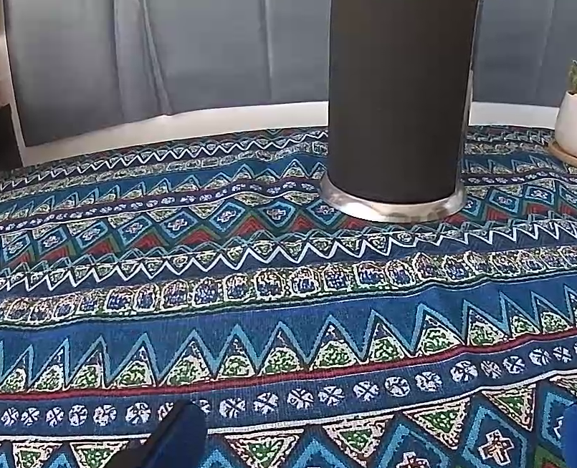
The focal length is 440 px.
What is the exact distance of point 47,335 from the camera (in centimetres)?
22.3

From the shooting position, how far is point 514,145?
0.442 meters

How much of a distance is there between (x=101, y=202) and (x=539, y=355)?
354mm

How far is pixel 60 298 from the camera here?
0.252 metres

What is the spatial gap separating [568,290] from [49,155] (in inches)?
26.34

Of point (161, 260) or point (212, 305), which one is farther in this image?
point (161, 260)

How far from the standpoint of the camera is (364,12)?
25.2 cm

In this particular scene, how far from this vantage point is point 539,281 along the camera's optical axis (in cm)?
23.4

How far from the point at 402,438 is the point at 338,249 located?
0.458 feet

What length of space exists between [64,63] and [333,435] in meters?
0.598

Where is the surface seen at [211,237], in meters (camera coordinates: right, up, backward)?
(-0.053, -0.002, -0.300)

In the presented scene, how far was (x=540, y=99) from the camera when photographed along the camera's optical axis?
0.581 meters

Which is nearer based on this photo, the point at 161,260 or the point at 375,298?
the point at 375,298

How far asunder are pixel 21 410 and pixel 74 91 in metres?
0.503

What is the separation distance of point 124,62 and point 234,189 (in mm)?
329

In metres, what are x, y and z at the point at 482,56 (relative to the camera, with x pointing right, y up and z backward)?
(0.262, 0.262, -0.550)

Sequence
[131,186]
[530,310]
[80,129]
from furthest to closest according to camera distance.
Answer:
[80,129] > [131,186] > [530,310]

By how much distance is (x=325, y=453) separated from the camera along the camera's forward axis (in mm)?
154

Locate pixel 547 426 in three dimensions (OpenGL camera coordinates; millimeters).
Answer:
(106, -80, -148)

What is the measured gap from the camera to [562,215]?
0.300 metres

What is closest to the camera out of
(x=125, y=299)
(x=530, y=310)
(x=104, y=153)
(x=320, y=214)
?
(x=530, y=310)

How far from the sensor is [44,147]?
590 millimetres

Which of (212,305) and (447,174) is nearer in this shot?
(212,305)
